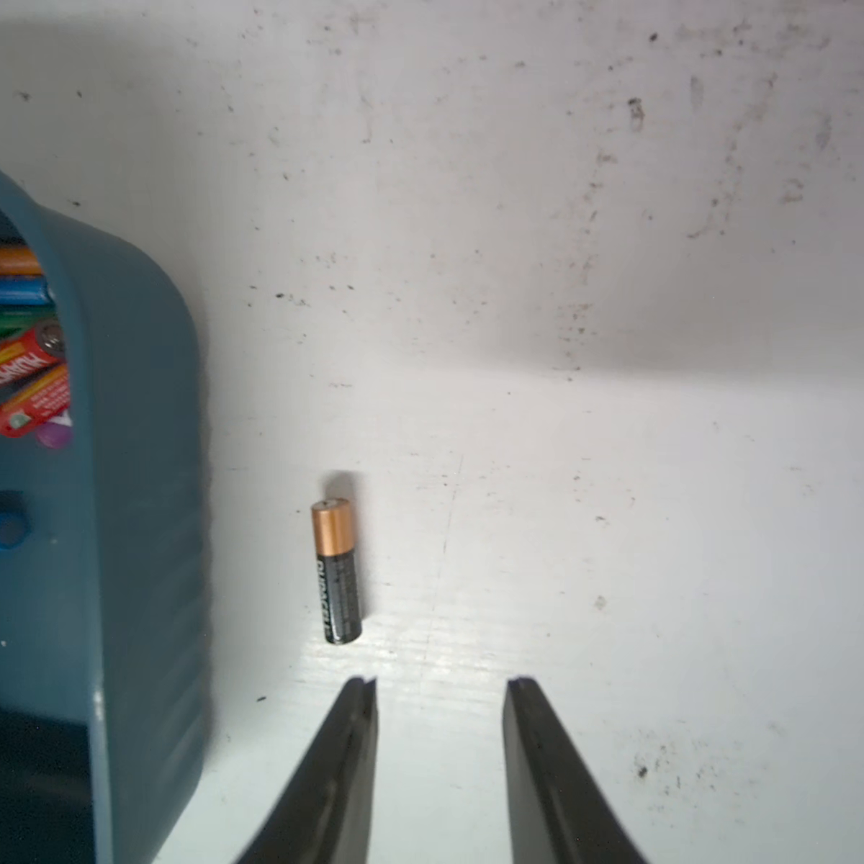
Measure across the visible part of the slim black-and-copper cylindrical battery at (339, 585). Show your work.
Real span ≈ 4.8 cm
Edge pixels: (330, 499), (345, 643)
Apparent span = sqrt((345 - 330)^2 + (643 - 499)^2) = 145 px
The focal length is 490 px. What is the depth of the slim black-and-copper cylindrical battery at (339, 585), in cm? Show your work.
Distance from the camera = focal length * real span / apparent span = 490 * 4.8 / 145 = 16.2 cm
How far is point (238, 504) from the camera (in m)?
0.18
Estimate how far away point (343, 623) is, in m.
0.17
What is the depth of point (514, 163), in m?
0.15
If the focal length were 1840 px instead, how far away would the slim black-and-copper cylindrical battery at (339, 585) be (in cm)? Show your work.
Distance from the camera = focal length * real span / apparent span = 1840 * 4.8 / 145 = 60.9 cm
